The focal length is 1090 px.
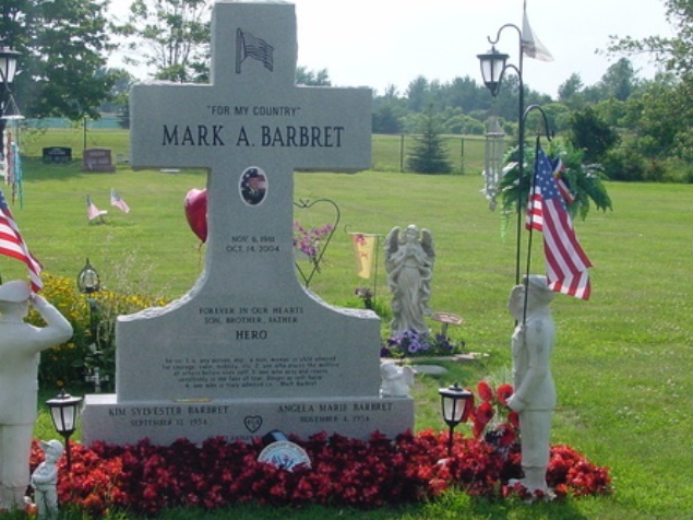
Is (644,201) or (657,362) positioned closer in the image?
(657,362)

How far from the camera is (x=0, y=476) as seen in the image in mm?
7973

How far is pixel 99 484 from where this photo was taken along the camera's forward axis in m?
8.26

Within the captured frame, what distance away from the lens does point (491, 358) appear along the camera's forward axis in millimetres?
14272

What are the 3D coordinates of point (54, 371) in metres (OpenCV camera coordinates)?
(-3.31, 1.27, 12.24)

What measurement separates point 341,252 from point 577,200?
14.5 meters

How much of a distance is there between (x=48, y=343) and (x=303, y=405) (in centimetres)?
275

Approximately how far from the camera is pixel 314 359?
391 inches

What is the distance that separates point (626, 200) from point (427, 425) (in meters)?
34.4

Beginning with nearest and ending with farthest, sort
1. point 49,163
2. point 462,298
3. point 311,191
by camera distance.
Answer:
point 462,298, point 311,191, point 49,163

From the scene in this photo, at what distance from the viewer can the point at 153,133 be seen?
965 cm

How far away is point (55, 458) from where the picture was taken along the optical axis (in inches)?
312

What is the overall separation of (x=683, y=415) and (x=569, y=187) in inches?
110

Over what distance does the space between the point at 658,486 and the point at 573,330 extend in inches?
286

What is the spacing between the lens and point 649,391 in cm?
1273

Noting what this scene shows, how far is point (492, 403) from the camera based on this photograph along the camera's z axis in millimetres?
9591

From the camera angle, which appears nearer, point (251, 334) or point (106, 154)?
point (251, 334)

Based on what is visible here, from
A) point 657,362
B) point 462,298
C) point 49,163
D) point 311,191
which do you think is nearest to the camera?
point 657,362

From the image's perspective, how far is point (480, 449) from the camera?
30.2 ft

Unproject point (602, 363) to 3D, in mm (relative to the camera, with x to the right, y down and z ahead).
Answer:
(3306, 1328, 14325)

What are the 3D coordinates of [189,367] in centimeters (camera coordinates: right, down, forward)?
(-140, 96, 971)

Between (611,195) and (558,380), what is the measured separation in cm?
3483
